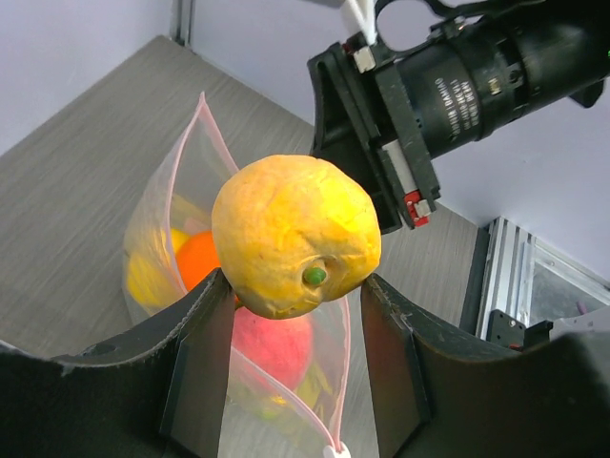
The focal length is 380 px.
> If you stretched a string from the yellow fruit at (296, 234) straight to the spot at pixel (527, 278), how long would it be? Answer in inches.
Roughly 28.6 inches.
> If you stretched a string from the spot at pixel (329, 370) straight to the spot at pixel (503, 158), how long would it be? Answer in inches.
Roughly 21.9 inches.
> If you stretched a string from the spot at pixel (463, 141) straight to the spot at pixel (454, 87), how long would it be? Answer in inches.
Roughly 1.2 inches.
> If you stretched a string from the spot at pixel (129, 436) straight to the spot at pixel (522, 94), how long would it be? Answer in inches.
Roughly 8.1 inches.
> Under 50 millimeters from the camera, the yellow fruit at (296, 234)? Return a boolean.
false
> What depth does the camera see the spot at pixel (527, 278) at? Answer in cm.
70.3 centimeters, roughly.
